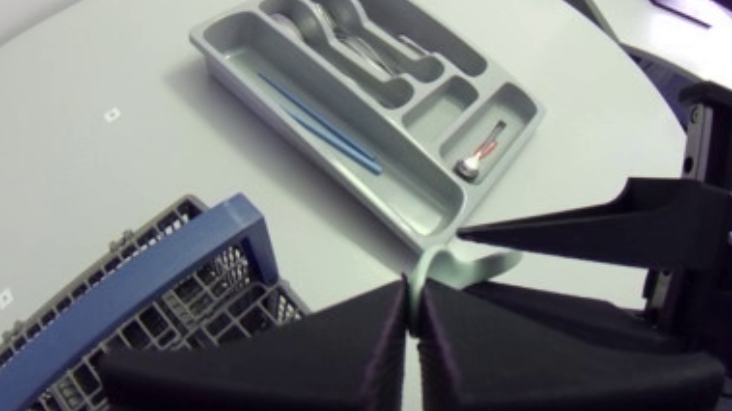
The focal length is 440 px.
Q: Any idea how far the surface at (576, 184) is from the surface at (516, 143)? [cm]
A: approx. 11.1 centimeters
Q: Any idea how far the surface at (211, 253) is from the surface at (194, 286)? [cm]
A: approx. 9.5 centimeters
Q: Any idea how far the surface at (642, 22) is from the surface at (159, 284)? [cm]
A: approx. 113.1 centimeters
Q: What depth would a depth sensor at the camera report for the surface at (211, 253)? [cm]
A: approx. 16.4 centimeters
